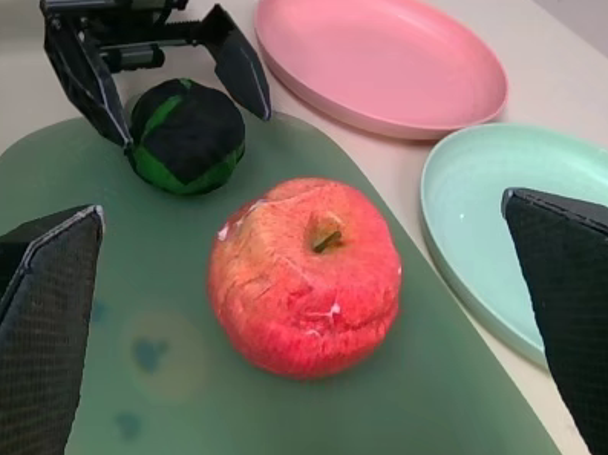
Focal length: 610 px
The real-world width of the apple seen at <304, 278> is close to 7 cm.
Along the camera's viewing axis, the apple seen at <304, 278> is 21 cm out.
